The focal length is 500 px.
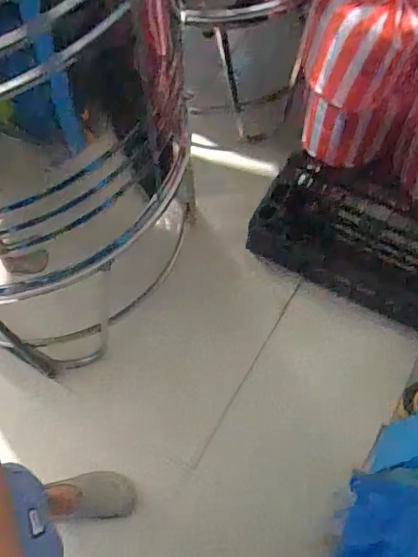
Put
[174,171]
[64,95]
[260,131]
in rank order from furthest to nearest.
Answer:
[260,131] → [174,171] → [64,95]

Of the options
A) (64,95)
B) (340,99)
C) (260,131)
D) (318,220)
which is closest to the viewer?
(64,95)

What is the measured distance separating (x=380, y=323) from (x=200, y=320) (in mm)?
493

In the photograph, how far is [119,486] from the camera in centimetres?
113.4

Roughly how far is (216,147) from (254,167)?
136 millimetres

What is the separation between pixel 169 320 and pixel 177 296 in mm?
76

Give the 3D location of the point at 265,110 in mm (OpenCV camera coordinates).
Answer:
(169, -506, 1569)

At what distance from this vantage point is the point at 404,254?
1.364 metres

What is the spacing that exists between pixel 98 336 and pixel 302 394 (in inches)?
23.09

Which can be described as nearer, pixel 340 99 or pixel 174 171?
pixel 174 171

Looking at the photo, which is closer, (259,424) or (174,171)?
(174,171)

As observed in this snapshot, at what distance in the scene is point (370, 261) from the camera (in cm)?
139.1

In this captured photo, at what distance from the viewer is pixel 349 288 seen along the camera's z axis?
4.590ft

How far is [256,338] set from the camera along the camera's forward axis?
1444mm

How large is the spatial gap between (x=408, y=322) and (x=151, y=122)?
865 mm

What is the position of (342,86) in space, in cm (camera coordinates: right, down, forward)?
(32.2, -46.5, 127.3)

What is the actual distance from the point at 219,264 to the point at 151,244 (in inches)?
9.02

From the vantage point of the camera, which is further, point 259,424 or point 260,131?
point 260,131

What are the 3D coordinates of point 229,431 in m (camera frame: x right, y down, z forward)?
(0.057, 0.434, 1.412)

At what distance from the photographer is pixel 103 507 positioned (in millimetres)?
1129

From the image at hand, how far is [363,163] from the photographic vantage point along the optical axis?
1.407 metres

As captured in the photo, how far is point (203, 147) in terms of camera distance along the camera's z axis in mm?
1537

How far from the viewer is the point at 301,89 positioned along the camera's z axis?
4.971 feet
